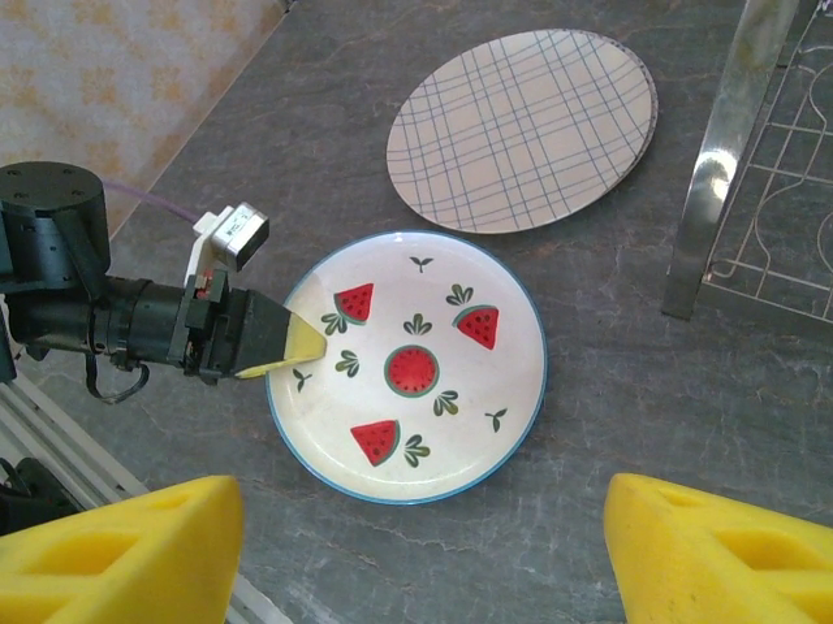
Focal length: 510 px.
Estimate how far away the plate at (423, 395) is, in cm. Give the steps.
Real size ≈ 21.0 cm
Edges: (377, 501), (442, 236)
Size in the image = √((442 - 377)² + (501 - 236)²) = 273 px
Distance from the camera = focal length × real size / size in the image = 510 × 21.0 / 273 = 39.2 cm
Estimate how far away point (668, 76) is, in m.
0.48
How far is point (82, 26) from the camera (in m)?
0.63
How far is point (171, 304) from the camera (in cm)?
33.6
